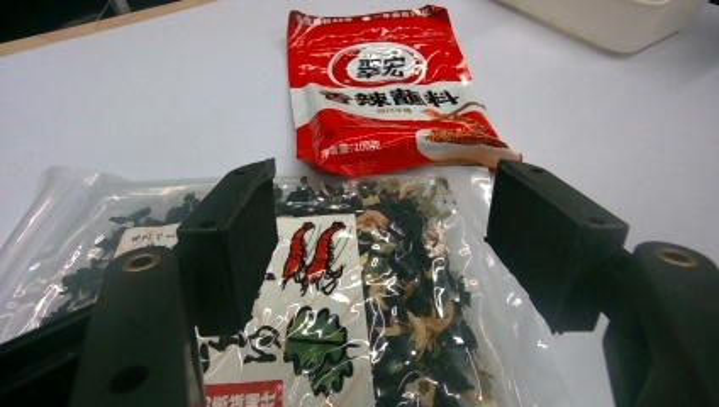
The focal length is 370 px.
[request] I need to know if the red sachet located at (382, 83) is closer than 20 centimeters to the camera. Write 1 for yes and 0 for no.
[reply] 0
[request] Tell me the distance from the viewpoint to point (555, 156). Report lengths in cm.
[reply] 26.2 centimeters
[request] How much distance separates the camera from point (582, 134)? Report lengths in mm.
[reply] 279 millimeters
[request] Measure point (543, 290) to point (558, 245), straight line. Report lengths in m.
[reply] 0.013 meters
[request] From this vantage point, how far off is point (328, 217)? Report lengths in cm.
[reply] 19.4 centimeters
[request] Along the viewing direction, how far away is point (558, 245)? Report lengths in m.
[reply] 0.082 meters
